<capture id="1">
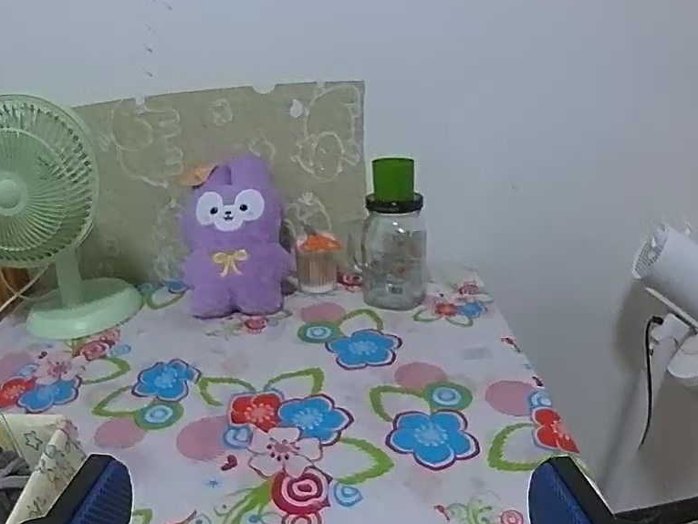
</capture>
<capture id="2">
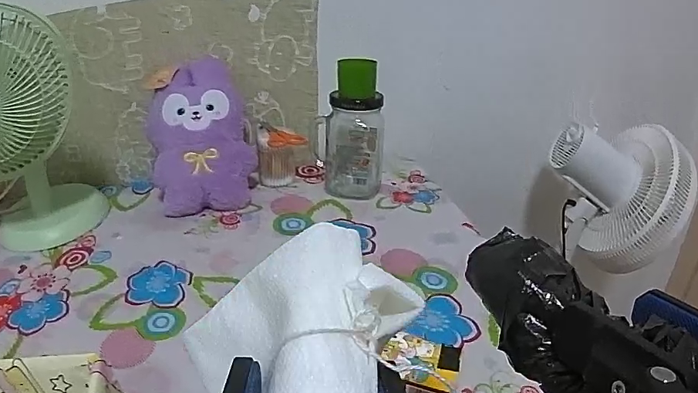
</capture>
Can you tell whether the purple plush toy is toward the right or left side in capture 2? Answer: left
